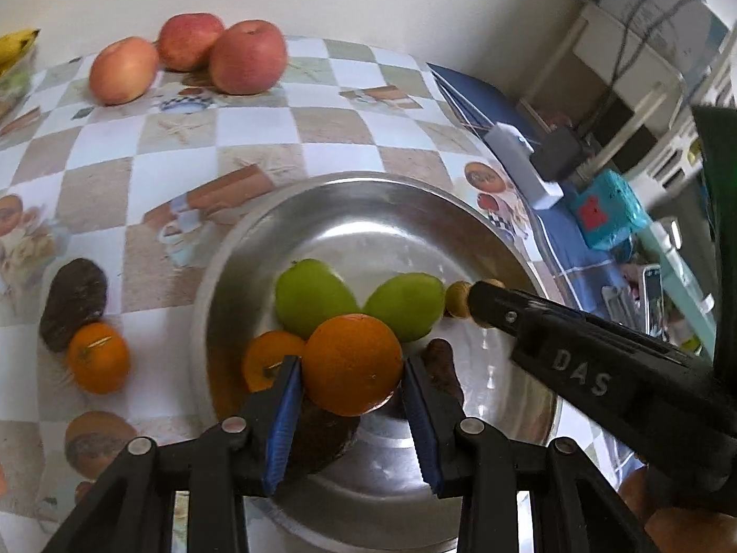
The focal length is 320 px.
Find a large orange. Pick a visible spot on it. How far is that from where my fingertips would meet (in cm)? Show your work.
Where the fingertips would meet: at (348, 362), depth ≈ 13.1 cm
Large orange: at (353, 353), depth ≈ 11.1 cm
Forward = object depth - fingertip depth = 11.1 - 13.1 = -2.0 cm
Right of the fingertips ≈ 0.2 cm
Down from the fingertips ≈ -0.9 cm
Straight-line distance = √(forward² + right² + down²) = √((-2.0)² + 0.2² + (-0.9)²) = 2.2 cm
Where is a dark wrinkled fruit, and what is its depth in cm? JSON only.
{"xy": [75, 303], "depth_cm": 12.5}
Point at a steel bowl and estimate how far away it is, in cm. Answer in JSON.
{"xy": [374, 225], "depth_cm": 22.6}
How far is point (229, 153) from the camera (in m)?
0.22
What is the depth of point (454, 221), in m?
0.23
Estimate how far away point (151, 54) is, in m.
0.21
